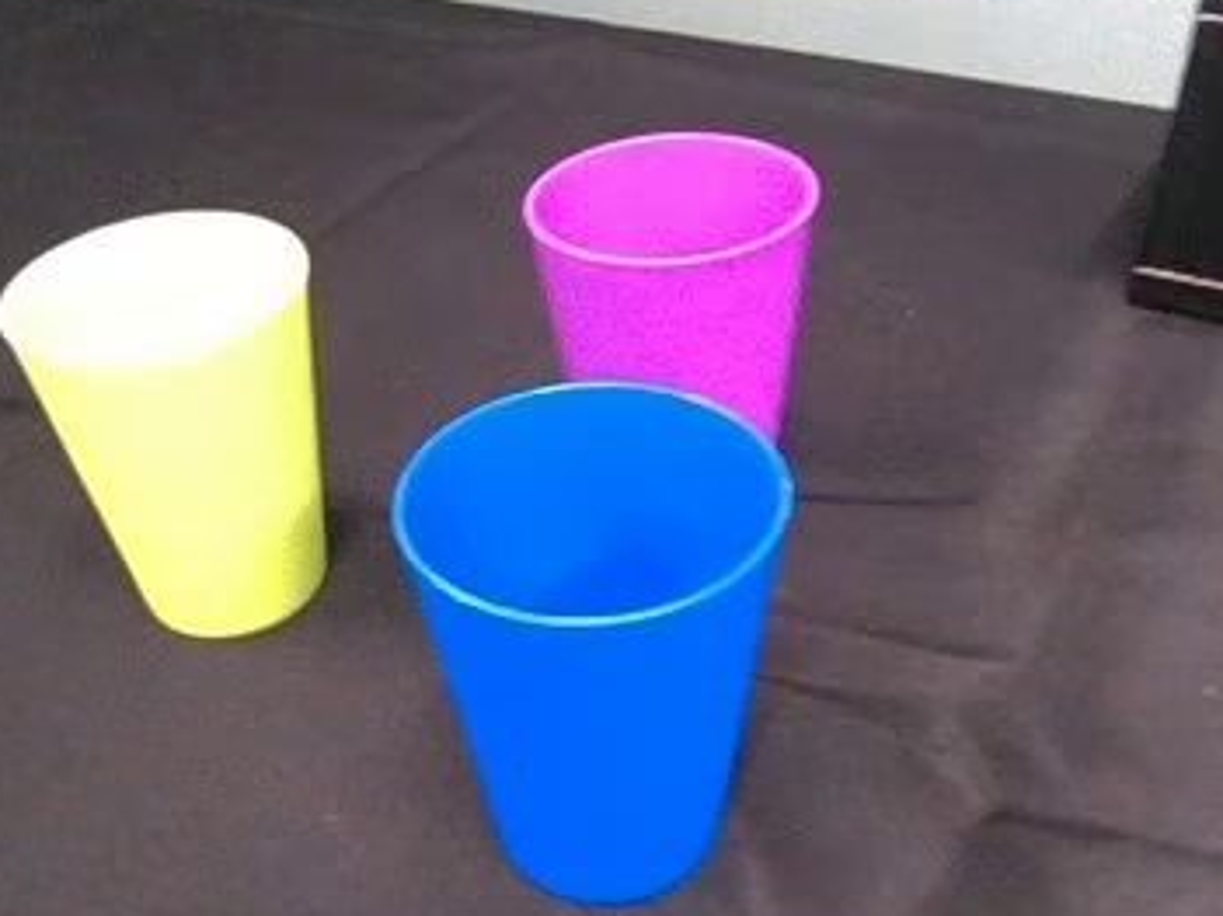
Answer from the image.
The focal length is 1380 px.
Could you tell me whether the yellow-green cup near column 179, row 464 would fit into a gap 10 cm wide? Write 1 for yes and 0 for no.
1

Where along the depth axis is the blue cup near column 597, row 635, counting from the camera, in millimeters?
About 198 mm

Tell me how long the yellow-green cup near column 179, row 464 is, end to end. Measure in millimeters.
About 95 mm

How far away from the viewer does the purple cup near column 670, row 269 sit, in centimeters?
About 27.7 cm

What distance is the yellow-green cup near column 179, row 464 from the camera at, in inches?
About 11.1 in

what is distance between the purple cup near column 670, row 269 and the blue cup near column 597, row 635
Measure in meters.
About 0.107 m

